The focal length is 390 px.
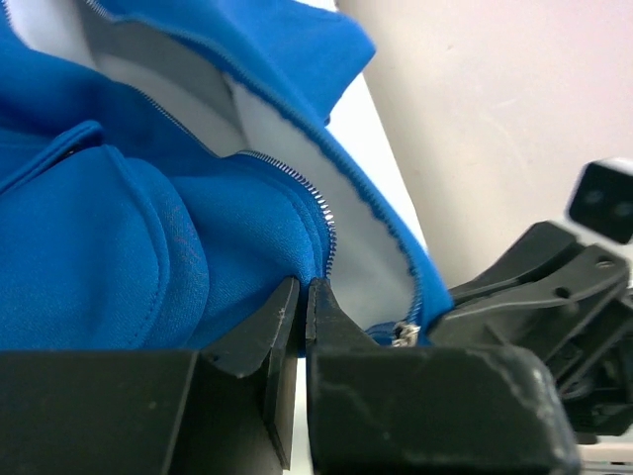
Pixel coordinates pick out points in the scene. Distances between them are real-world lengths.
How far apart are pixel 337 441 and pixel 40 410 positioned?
2.5 centimetres

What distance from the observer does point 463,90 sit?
2.272ft

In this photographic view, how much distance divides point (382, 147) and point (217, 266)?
581 millimetres

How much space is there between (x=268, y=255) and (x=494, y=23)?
2.292 feet

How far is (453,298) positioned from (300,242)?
0.283ft

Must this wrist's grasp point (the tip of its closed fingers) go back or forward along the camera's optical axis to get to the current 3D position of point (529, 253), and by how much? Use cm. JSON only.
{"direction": "forward", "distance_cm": 8.2}

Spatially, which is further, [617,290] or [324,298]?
[617,290]

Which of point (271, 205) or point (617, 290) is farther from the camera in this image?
point (617, 290)

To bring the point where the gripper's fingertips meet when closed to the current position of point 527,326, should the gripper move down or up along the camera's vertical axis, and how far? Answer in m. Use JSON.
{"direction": "down", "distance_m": 0.030}

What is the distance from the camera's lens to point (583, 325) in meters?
0.211

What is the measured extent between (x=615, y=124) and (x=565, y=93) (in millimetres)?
86

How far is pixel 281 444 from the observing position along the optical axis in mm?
76

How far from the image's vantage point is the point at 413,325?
17.8cm

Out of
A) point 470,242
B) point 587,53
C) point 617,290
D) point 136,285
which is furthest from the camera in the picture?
point 470,242

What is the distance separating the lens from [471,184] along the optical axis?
706 millimetres

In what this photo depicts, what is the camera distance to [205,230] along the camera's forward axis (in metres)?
0.164

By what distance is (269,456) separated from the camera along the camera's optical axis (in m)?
0.075

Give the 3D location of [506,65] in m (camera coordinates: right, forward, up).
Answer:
(0.317, 0.645, 0.299)

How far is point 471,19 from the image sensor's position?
66.7 centimetres

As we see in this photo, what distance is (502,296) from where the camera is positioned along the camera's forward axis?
196 mm

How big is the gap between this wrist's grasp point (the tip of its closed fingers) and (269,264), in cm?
1.6

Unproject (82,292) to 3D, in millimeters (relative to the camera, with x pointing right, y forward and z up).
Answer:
(-92, 149, -19)

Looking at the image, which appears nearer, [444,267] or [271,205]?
[271,205]

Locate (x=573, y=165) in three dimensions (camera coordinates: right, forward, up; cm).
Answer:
(40.3, 60.7, 12.2)

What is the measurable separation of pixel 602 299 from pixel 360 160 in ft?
1.432

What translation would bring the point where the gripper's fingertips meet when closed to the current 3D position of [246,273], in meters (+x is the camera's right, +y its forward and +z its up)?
(-0.023, 0.005, 0.004)

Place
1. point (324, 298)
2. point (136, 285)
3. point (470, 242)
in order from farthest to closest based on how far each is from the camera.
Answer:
point (470, 242) → point (136, 285) → point (324, 298)
